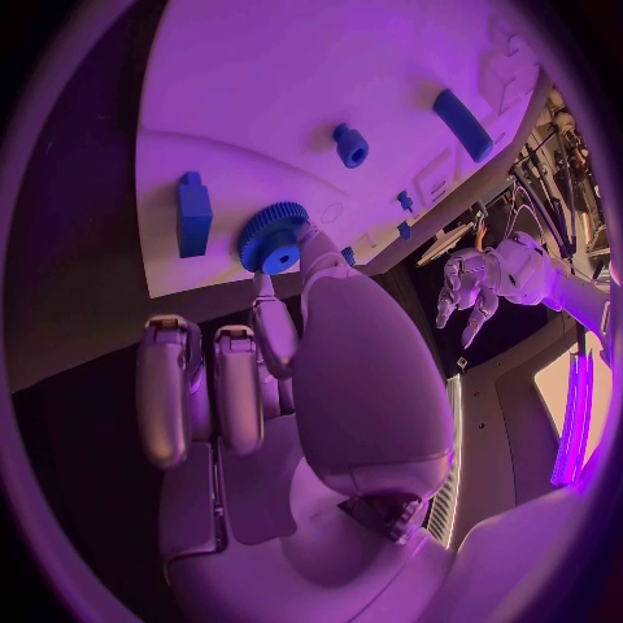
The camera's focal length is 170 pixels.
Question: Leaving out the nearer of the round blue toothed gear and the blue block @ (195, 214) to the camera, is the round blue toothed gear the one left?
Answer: Yes

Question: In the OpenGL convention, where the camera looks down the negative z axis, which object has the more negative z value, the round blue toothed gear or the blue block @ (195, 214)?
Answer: The round blue toothed gear

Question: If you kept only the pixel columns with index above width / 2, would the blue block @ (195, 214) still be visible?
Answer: No

